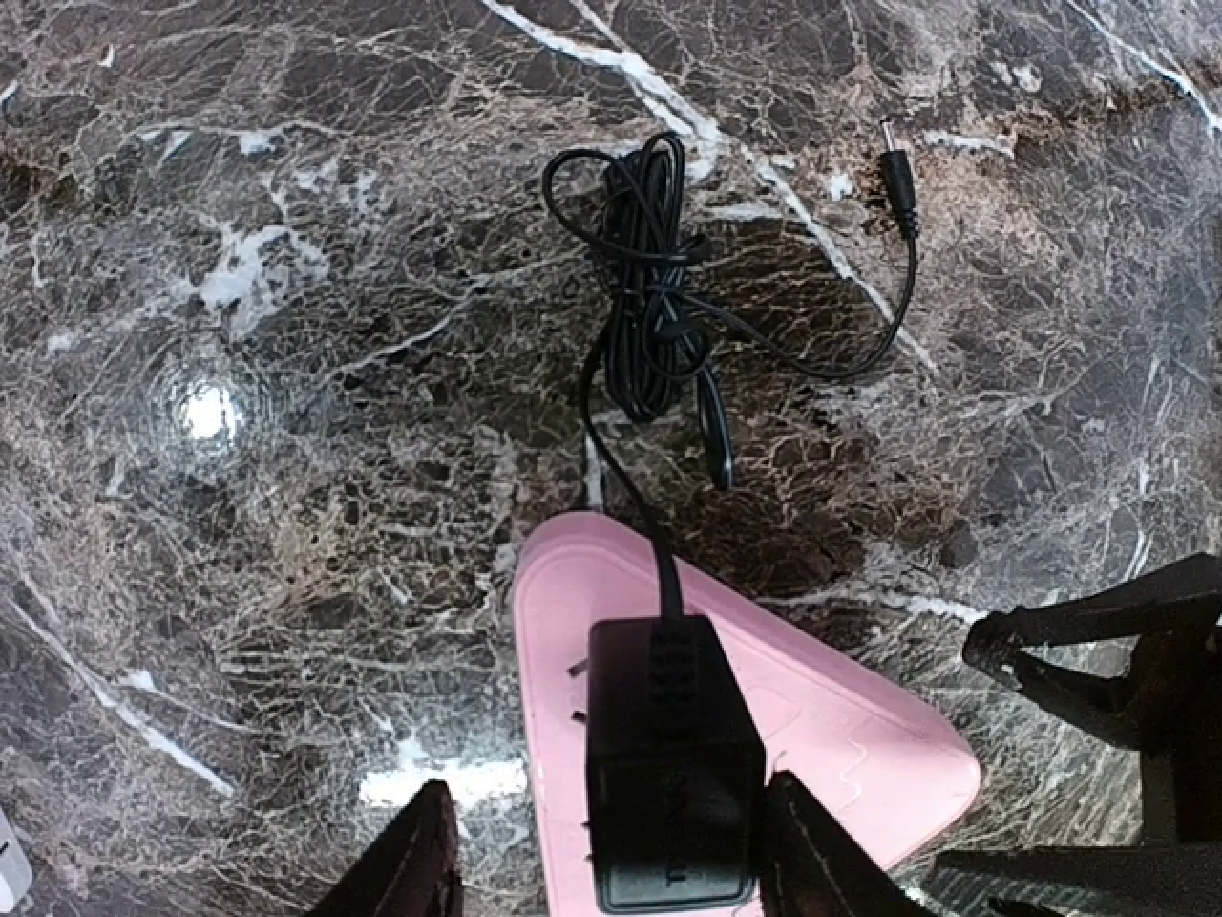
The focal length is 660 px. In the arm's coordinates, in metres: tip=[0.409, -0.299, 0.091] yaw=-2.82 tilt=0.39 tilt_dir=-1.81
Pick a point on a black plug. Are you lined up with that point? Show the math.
Black plug: at (898, 172)
Going straight down, the gripper lands at: (610, 807)
Gap right in the image ≈ 0.104 m
Gap up in the image ≈ 0.129 m
Image right, in the arm's axes = (cos(yaw), sin(yaw)) = (cos(-2.82), sin(-2.82)) = (-0.949, -0.316)
Image up, in the arm's axes = (-sin(yaw), cos(yaw)) = (0.316, -0.949)
Move = gap right × image right + gap up × image up = 0.104 × (-0.949, -0.316) + 0.129 × (0.316, -0.949) = (-0.058, -0.155) m
Goal = tip + move = (0.409, -0.299) + (-0.058, -0.155) = (0.351, -0.454) m
Length of the move = √((-0.058)² + (-0.155)²) = 0.165 m
Lined up (within 0.02 m)? 0.165 ≥ 0.02, so no
